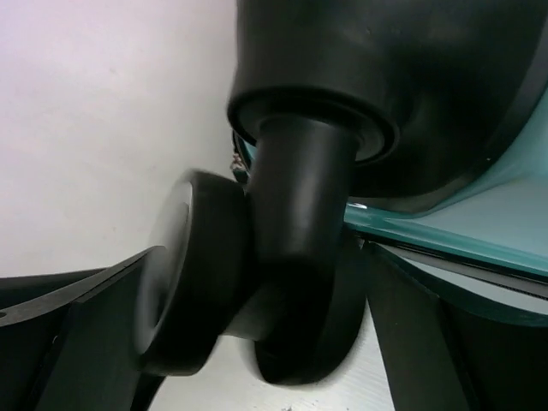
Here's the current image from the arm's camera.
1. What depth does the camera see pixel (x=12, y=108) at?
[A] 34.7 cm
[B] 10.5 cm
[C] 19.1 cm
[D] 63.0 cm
[A] 34.7 cm
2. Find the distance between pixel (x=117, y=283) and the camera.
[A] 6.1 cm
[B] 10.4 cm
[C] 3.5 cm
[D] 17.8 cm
[B] 10.4 cm
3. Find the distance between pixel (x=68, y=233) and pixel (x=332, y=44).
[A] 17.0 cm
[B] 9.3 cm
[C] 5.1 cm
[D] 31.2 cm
[D] 31.2 cm
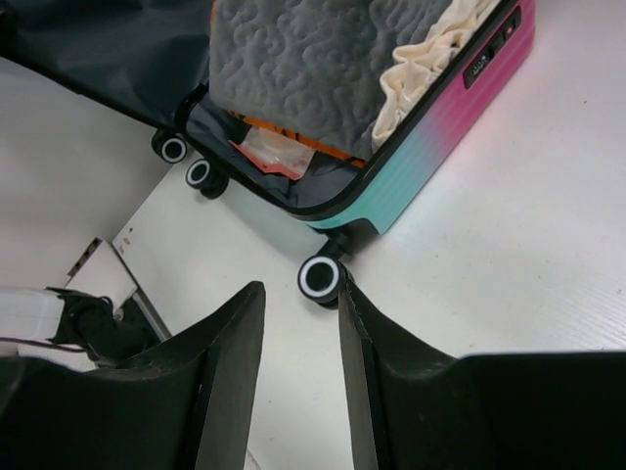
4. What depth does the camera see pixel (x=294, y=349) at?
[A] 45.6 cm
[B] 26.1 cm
[A] 45.6 cm
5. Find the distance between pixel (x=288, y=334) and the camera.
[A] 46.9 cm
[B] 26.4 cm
[A] 46.9 cm
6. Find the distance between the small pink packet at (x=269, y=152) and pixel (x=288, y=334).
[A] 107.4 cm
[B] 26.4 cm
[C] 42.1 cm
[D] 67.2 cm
[B] 26.4 cm
